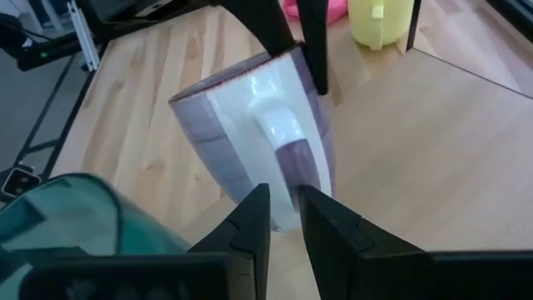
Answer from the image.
(1) Suppose the photo fades out column by column, beginning on the left. Is the yellow mug seen at 380,17 gone before the middle of the picture? Answer in JSON.
Solution: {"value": "no"}
(2) Assuming x increases rightward, does the handle seen at 375,45 have a smaller x-coordinate than the image's centre pixel? Answer in JSON.
Solution: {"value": "no"}
